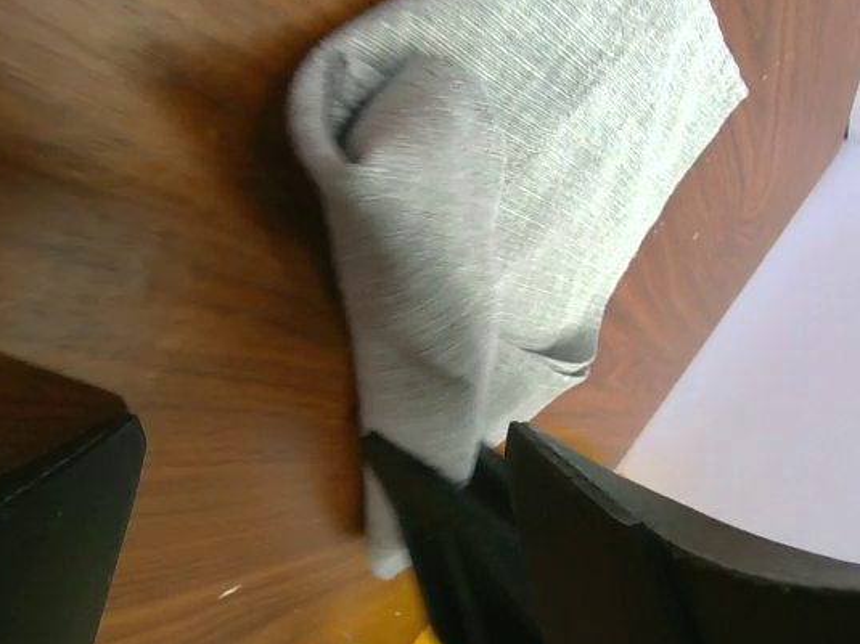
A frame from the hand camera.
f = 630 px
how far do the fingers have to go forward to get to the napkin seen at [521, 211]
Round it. 10 cm more.
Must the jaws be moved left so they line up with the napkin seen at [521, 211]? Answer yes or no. No.
